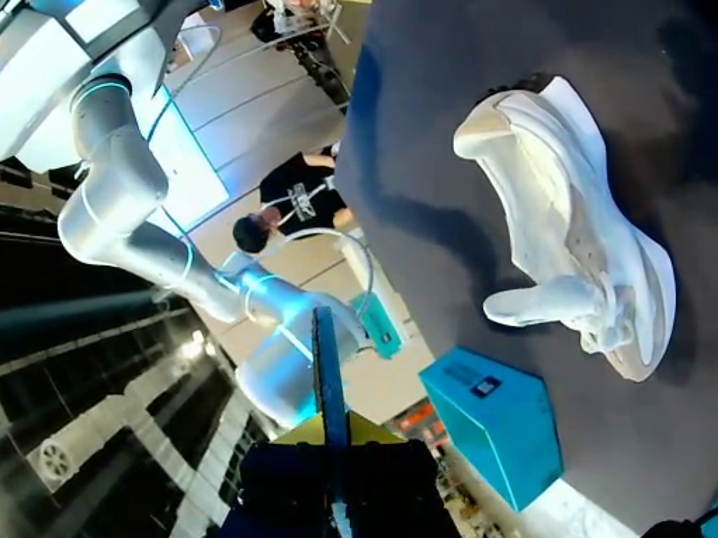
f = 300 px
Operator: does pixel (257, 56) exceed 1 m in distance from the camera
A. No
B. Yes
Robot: B
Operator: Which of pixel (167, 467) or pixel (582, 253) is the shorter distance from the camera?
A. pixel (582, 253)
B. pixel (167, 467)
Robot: A
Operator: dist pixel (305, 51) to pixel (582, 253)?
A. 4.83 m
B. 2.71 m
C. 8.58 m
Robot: B
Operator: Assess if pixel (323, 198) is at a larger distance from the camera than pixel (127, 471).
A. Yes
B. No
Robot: B
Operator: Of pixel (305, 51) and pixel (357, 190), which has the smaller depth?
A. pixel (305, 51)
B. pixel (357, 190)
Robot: B
